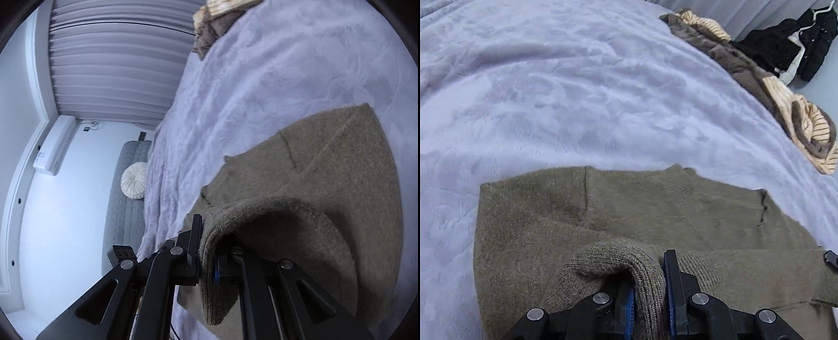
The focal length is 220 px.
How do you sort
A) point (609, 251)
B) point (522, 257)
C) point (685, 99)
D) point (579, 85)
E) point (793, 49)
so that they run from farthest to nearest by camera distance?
point (793, 49) > point (685, 99) > point (579, 85) > point (522, 257) > point (609, 251)

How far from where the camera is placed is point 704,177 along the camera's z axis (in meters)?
0.231

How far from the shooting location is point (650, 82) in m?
0.296

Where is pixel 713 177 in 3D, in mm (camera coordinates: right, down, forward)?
(98, 7, 238)

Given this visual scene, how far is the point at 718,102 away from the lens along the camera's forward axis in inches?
13.38

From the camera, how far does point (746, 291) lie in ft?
0.462

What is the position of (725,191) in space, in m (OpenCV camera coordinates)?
(0.111, 0.022, 0.230)

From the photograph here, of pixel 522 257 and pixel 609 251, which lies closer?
pixel 609 251

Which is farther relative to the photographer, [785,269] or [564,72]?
[564,72]

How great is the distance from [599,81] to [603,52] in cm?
8.6

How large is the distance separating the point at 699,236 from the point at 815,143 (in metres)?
0.614

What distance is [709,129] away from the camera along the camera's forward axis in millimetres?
289

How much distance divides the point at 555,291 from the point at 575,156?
0.363 feet

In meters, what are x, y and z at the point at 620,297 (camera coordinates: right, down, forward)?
(-0.004, 0.050, 0.075)

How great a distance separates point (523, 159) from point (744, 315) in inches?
6.85

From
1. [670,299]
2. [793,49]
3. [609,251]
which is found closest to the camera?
[670,299]

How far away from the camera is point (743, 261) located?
0.155m

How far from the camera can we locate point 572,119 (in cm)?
20.0

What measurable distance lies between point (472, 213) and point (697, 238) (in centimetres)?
18.5

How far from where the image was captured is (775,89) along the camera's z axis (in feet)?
1.550

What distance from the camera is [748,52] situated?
69.6cm

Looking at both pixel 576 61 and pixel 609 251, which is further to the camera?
pixel 576 61

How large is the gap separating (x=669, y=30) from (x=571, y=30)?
40.8 centimetres
